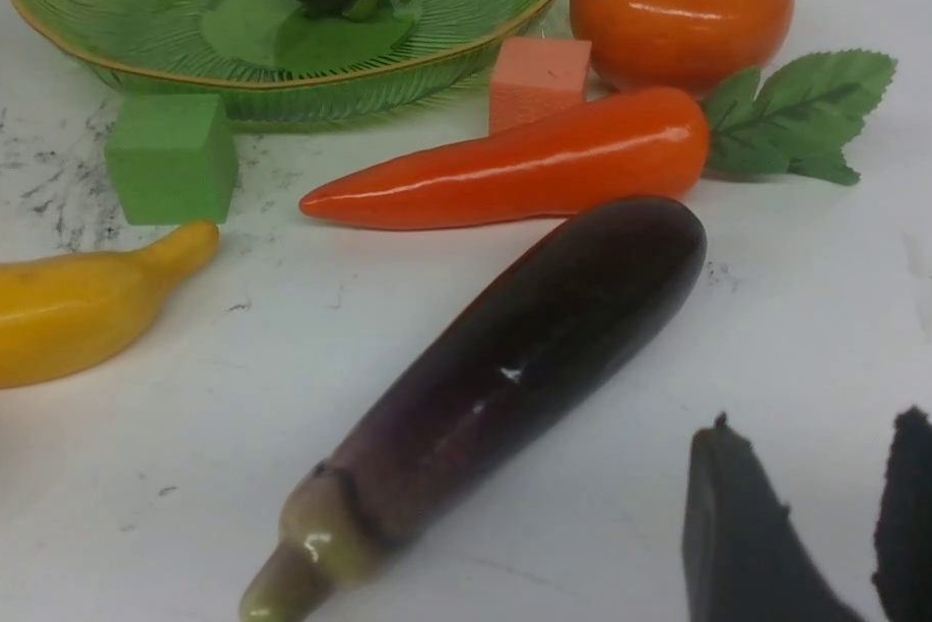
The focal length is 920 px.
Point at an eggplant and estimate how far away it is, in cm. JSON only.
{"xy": [587, 298], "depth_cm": 25.2}
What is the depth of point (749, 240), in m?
0.326
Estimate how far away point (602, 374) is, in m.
0.258
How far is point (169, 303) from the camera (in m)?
0.309
